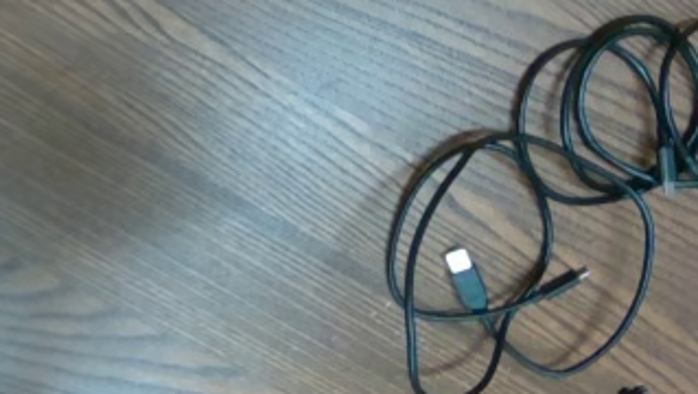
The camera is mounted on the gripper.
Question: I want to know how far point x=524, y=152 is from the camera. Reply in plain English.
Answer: 44.6 centimeters, roughly.

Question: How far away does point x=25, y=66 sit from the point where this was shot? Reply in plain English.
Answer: It's 36.6 centimeters away.

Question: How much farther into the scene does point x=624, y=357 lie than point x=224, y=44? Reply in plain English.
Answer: Roughly 10.0 centimeters farther from the camera.

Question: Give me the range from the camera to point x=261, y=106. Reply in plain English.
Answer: That's 40.3 centimeters.

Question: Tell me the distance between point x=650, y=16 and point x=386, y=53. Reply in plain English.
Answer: About 17.0 centimeters apart.

